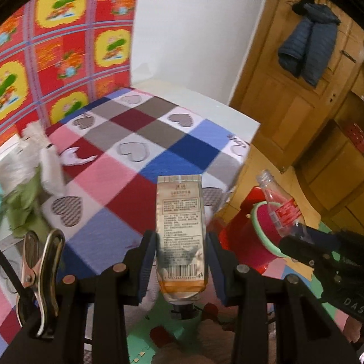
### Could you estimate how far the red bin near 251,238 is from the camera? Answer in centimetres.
57.9 centimetres

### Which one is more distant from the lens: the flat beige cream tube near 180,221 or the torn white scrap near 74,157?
the torn white scrap

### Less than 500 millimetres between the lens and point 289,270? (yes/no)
no

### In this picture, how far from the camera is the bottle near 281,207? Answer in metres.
0.142 metres

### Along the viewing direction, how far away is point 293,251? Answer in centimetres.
12.2 centimetres

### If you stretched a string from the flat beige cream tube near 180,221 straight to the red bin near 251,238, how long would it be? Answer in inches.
21.7 inches

